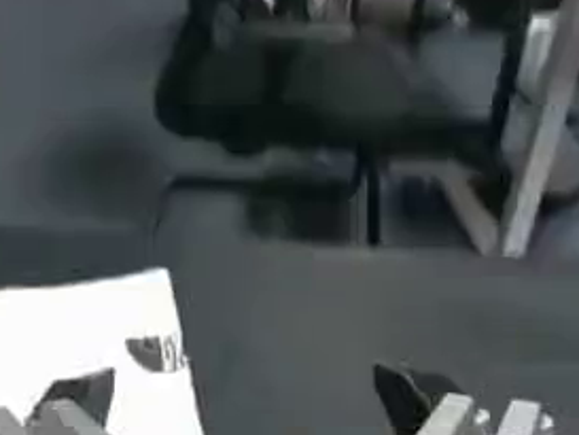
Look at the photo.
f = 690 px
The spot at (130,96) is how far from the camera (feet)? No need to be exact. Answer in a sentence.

The spot at (130,96) has a depth from the camera of 9 feet.

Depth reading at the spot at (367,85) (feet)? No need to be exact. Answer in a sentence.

From the viewpoint of this photo, the spot at (367,85) is 5 feet away.

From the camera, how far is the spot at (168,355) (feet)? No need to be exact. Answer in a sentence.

The spot at (168,355) has a depth from the camera of 1 foot.

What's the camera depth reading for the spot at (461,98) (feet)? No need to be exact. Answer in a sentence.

Looking through the camera, the spot at (461,98) is about 9 feet away.

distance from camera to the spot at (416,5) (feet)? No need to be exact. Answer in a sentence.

The spot at (416,5) has a depth from the camera of 11 feet.

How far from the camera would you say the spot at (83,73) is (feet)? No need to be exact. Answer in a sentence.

In camera coordinates, the spot at (83,73) has a depth of 9 feet.

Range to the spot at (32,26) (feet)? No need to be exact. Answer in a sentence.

Judging by eye, the spot at (32,26) is 11 feet from the camera.

